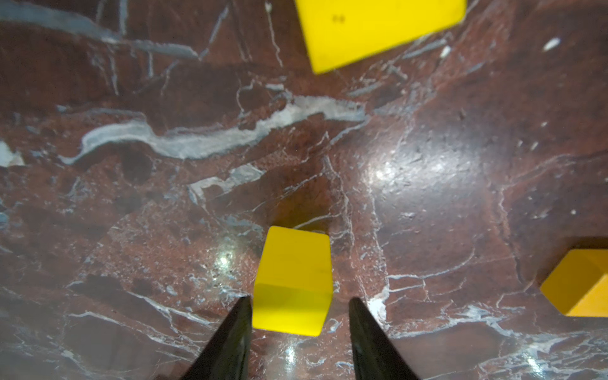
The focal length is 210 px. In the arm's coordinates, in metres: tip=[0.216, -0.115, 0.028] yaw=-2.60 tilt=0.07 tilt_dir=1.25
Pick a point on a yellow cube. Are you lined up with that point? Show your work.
Yellow cube: pixel (294, 284)
Spot straight below the gripper: (301, 312)
Error right in the image ~ -0.001 m
Error up in the image ~ 0.023 m
Image right, in the arm's axes = (cos(yaw), sin(yaw)) = (cos(-2.60), sin(-2.60)) = (-0.857, -0.516)
Image up, in the arm's axes = (-sin(yaw), cos(yaw)) = (0.516, -0.857)
Move = error right * image right + error up * image up = -0.001 * (-0.857, -0.516) + 0.023 * (0.516, -0.857) = (0.013, -0.019) m
Goal = tip + move = (0.216, -0.115) + (0.013, -0.019) = (0.229, -0.134) m
Distance to move = sqrt(0.013**2 + (-0.019)**2) = 0.023 m
Lined up (within 0.02 m)? 0.023 >= 0.02, so no
